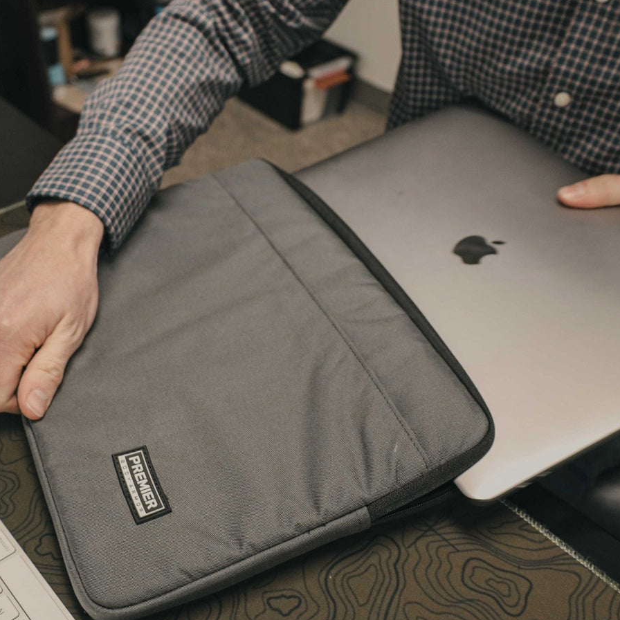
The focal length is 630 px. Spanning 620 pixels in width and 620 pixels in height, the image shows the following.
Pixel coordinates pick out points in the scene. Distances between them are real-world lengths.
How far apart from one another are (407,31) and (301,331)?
0.54m

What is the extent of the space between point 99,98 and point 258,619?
52 centimetres

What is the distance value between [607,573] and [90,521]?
0.37 metres

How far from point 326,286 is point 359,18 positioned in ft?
5.45

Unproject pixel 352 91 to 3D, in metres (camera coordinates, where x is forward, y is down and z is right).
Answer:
(2.08, -0.72, 0.14)

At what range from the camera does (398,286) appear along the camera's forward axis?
0.53 m

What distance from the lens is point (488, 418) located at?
44 cm

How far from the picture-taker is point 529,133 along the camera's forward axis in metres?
0.72

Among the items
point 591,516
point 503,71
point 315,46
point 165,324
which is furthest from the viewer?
point 315,46

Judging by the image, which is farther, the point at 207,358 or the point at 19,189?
the point at 19,189

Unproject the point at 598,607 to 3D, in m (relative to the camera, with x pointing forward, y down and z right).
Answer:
(0.44, 0.21, 0.20)

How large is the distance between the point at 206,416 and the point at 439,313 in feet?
0.68

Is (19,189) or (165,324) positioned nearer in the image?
(165,324)

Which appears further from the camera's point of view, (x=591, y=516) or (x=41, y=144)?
(x=41, y=144)

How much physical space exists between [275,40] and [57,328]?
0.49 m

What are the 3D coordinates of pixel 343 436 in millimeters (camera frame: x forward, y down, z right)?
(437, 88, 23)

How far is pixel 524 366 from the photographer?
18.9 inches

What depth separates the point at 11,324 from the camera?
1.62 ft

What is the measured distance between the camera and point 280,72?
72.5 inches

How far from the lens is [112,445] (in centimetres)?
44

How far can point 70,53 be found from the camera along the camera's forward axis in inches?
73.0

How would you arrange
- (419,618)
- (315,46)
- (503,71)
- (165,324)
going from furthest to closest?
(315,46) → (503,71) → (165,324) → (419,618)

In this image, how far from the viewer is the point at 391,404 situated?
1.46ft
